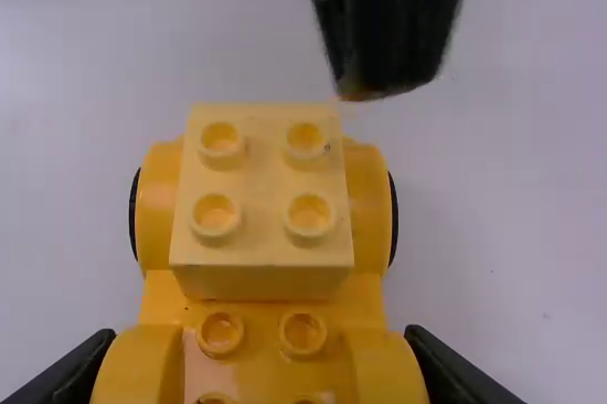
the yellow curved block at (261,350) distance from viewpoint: 86 mm
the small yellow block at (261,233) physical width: 33 mm
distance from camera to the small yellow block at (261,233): 81 mm
